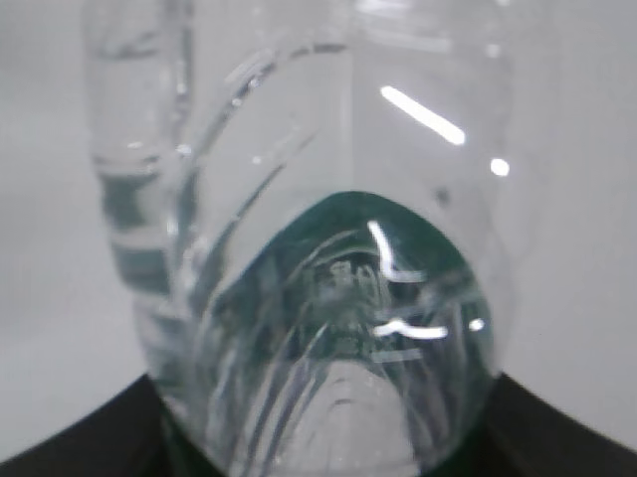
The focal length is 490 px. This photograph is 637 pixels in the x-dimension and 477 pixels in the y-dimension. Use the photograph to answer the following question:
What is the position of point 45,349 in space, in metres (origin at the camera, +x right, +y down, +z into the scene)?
(-0.142, 0.067, 0.254)

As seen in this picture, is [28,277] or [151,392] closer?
[151,392]

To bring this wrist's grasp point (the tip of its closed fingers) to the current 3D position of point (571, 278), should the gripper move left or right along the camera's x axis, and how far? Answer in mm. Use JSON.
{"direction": "right", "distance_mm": 163}

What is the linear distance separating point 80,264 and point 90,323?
0.129 ft

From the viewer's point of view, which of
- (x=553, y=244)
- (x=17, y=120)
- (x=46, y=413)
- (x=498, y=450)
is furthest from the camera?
(x=553, y=244)

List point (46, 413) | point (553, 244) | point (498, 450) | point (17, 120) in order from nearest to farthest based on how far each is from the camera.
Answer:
point (498, 450), point (17, 120), point (46, 413), point (553, 244)

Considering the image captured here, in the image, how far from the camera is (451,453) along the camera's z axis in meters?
0.083

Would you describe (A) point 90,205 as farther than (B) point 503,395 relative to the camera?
Yes

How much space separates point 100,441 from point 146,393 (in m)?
0.014

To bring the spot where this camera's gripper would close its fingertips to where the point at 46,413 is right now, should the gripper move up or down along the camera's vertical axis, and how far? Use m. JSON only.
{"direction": "down", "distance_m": 0.077}

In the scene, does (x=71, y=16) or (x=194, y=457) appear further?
(x=71, y=16)

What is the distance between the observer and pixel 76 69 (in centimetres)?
24.6

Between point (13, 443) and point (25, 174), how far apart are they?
0.133m

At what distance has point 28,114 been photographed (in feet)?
0.730

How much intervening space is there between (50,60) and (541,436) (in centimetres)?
24.8

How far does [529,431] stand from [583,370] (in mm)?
292

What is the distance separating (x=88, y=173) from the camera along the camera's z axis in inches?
10.47

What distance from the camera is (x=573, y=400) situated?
12.42 inches

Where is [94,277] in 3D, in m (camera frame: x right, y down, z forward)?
(-0.130, 0.033, 0.281)

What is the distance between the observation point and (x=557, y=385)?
31.5cm

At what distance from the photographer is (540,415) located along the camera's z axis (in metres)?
0.073

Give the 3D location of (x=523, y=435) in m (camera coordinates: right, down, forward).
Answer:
(0.027, 0.029, 0.067)

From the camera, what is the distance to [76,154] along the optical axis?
10.06 inches

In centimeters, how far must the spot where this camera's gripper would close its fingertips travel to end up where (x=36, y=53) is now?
19.0

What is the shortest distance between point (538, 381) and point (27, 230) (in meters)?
0.306

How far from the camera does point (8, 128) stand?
213 mm

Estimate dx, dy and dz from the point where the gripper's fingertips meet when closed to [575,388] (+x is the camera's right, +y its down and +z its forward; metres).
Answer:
(0.164, 0.082, 0.194)
